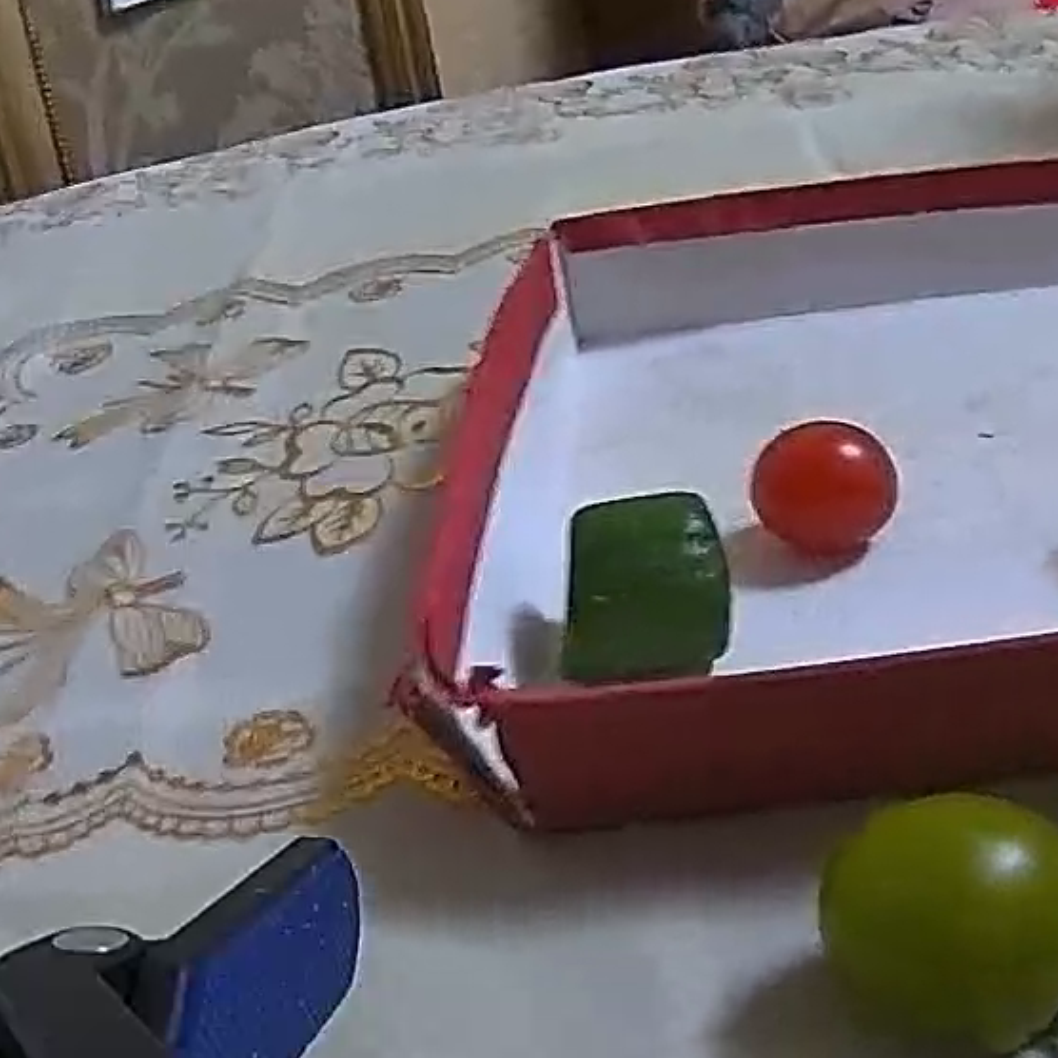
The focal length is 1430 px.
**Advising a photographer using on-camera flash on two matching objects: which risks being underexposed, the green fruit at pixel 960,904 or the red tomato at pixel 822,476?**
the red tomato

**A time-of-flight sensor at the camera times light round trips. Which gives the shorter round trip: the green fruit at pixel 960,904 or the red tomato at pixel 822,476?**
the green fruit

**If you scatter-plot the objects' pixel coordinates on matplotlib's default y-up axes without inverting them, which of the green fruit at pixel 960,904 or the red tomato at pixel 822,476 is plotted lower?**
the red tomato

